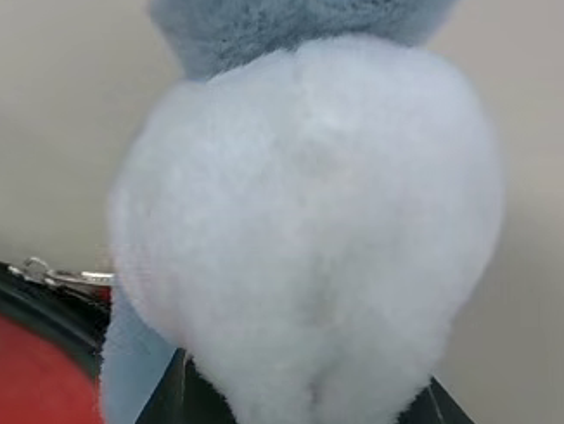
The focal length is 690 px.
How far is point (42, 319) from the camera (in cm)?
16.0
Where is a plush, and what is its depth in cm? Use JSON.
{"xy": [303, 212], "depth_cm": 6.2}
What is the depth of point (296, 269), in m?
0.061
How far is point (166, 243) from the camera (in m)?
0.065
